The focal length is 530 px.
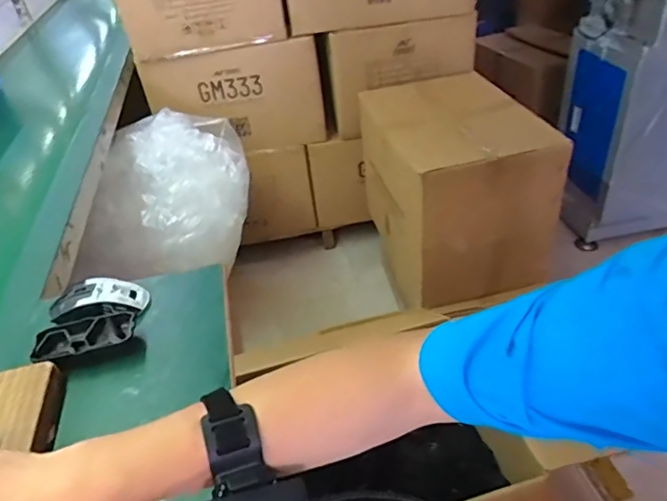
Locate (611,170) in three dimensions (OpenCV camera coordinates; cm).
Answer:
(98.6, -28.4, 188.9)

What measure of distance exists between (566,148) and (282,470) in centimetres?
108.8

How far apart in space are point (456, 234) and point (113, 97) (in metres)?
0.958

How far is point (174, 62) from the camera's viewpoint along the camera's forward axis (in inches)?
59.34

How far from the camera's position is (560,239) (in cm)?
193.3

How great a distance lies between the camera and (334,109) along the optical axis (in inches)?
66.39

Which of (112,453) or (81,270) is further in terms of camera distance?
(81,270)

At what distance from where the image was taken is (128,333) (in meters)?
0.611

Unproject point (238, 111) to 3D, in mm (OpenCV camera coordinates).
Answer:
(-293, -428, 1637)

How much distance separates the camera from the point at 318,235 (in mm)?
1953

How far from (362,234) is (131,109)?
89.0 cm

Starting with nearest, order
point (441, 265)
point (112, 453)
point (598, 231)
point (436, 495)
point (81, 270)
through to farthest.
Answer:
point (112, 453), point (436, 495), point (81, 270), point (441, 265), point (598, 231)

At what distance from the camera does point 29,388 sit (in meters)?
0.545

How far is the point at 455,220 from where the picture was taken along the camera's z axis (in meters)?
1.266

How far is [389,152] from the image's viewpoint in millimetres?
1356

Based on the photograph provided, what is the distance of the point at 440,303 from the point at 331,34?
2.714 ft

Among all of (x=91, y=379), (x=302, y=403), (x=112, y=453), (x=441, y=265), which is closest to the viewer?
(x=112, y=453)

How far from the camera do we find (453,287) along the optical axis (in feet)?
4.447

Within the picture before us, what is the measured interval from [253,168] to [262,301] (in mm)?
453

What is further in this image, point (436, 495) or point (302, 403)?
point (436, 495)

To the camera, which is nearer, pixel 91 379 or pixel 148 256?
pixel 91 379

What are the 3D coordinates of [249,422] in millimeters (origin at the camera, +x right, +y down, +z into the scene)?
(-56, 116, 359)

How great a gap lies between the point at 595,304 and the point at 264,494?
24.3cm
